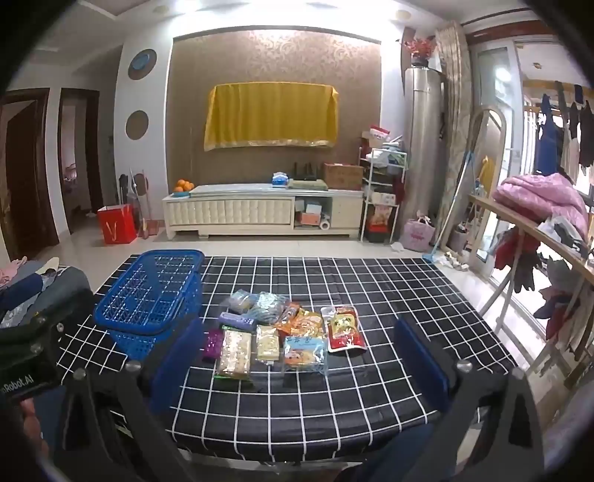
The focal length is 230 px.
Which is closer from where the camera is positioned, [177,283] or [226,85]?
[177,283]

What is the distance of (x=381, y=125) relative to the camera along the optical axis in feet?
6.15

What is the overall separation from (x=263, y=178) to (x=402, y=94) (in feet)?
5.54

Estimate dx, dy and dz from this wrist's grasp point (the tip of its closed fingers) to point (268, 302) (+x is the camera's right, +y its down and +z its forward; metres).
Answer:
(-0.067, 0.076, 0.365)

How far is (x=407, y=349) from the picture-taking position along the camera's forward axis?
0.308ft

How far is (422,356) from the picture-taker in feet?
0.26

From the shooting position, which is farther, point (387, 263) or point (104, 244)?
point (104, 244)

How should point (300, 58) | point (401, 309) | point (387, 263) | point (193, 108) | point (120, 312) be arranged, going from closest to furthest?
point (120, 312) → point (401, 309) → point (387, 263) → point (300, 58) → point (193, 108)

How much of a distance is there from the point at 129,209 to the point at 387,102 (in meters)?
2.70

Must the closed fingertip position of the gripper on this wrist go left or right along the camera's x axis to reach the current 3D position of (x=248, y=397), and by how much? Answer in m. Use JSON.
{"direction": "left", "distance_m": 0.084}

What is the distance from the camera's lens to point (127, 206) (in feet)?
5.42

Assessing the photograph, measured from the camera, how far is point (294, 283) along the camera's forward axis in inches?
24.79

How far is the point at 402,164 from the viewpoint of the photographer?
1686mm

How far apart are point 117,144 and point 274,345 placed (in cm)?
260.2

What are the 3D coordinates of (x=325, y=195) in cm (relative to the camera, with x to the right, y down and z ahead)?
(22.3, -46.2, 181.5)

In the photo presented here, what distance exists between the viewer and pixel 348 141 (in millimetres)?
1933

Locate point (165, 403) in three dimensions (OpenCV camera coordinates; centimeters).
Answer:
(-5.2, 6.0, 6.3)

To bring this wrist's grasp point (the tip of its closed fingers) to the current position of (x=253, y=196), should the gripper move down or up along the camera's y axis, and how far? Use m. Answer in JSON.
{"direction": "up", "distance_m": 0.480}

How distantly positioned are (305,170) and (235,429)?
80.31 inches

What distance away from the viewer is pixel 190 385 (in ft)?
1.04

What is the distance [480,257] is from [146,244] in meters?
3.01

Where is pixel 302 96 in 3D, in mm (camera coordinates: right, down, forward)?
(37, -1362, 1662)

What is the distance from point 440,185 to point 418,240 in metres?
0.60

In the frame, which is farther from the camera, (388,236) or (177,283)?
(388,236)

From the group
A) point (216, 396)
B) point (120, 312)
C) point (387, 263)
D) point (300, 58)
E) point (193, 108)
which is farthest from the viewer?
point (193, 108)

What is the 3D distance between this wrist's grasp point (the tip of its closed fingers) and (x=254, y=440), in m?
0.27

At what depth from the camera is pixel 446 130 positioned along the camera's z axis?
5.150 feet
